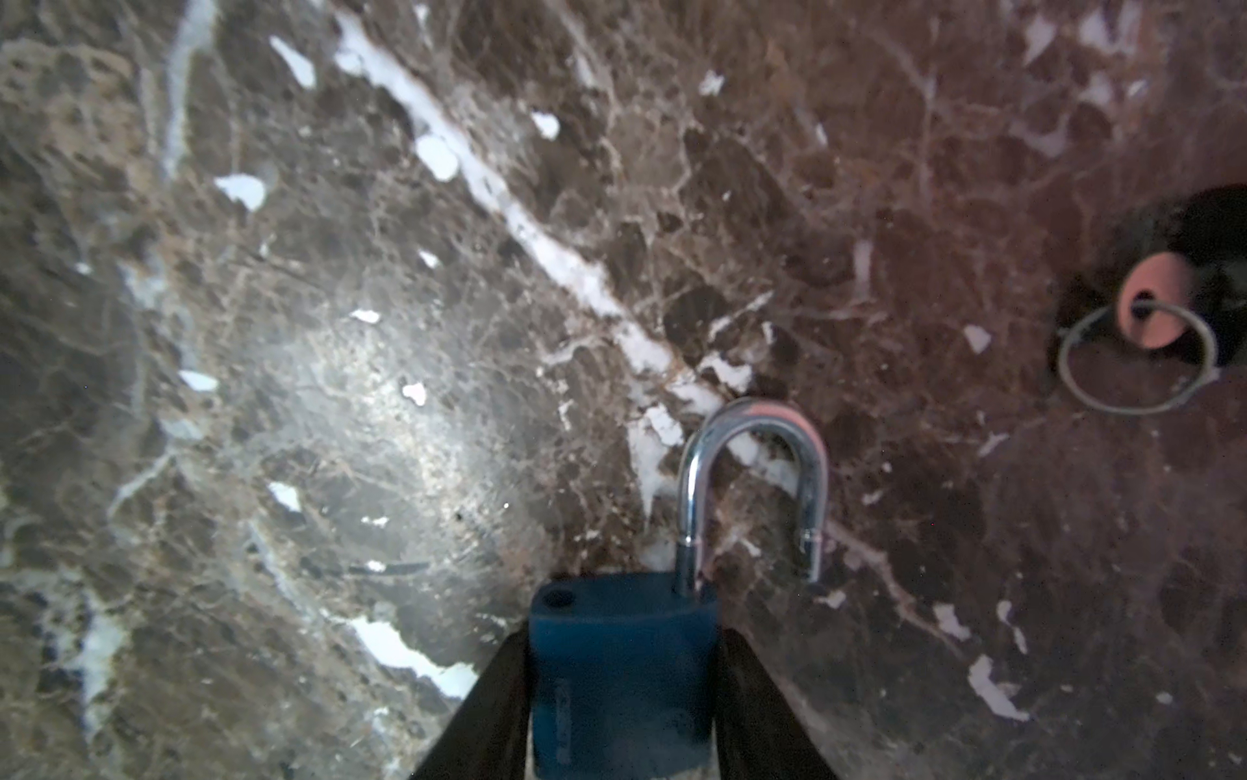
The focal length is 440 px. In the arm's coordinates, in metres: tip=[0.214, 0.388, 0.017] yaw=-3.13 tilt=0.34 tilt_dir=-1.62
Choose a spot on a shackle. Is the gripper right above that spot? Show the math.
Shackle: at (812, 471)
Where the gripper would land: (613, 654)
Offset right in the picture: about 0.041 m
Offset up in the picture: about 0.039 m
Picture right, in the arm's axes = (cos(yaw), sin(yaw)) = (cos(-3.13), sin(-3.13)) = (-1.000, -0.012)
Picture up, in the arm's axes = (-sin(yaw), cos(yaw)) = (0.012, -1.000)
Move = offset right * picture right + offset up * picture up = 0.041 * (-1.000, -0.012) + 0.039 * (0.012, -1.000) = (-0.041, -0.039) m
Goal = tip + move = (0.214, 0.388) + (-0.041, -0.039) = (0.173, 0.349) m
Distance to move = sqrt((-0.041)^2 + (-0.039)^2) = 0.057 m
Lined up (within 0.02 m)? 0.057 >= 0.02, so no
